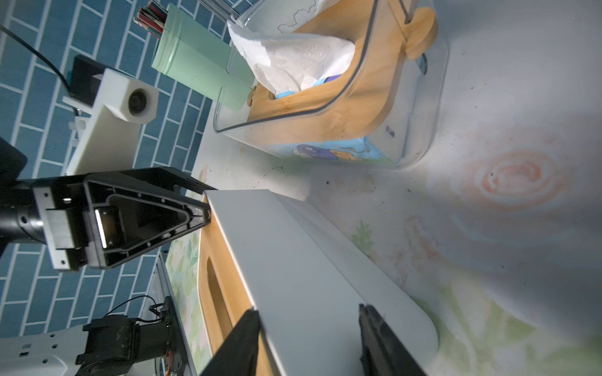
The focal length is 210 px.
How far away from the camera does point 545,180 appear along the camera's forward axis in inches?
4.88

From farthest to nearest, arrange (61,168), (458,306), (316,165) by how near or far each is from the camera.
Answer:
(61,168) → (316,165) → (458,306)

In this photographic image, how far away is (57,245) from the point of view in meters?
0.152

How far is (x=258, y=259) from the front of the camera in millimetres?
116

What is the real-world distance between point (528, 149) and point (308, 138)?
143 mm

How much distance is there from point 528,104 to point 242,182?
0.371m

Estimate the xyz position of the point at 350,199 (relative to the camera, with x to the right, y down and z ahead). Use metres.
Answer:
(0.048, 0.005, 0.218)

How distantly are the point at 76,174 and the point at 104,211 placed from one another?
32mm

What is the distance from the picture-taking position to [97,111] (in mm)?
162

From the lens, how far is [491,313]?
0.129 metres

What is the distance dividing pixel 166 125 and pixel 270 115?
555 mm

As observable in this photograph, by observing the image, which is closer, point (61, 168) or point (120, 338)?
point (120, 338)

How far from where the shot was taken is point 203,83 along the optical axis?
15.99 inches

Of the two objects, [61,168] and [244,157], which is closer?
[244,157]

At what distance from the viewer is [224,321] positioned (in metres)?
0.157

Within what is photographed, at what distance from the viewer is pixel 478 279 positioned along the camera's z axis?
0.136 meters

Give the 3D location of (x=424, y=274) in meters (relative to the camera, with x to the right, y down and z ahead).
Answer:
(0.090, 0.056, 0.158)

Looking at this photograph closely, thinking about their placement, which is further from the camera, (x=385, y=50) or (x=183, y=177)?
(x=183, y=177)

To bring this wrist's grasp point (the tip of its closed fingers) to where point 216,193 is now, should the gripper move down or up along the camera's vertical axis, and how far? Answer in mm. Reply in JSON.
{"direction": "up", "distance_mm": 52}

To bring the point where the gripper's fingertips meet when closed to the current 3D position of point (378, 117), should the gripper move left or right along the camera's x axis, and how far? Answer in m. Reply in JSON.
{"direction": "right", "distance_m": 0.045}

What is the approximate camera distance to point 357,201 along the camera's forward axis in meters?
0.212

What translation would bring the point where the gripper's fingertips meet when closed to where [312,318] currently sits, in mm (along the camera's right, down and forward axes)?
(3, 1, -2)

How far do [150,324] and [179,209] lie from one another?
17.69 inches

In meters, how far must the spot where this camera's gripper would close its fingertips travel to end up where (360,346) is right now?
0.025

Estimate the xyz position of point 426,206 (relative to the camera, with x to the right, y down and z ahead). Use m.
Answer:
(0.096, 0.009, 0.166)

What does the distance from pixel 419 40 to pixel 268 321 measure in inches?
6.00

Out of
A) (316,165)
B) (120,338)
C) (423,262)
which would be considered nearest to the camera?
(423,262)
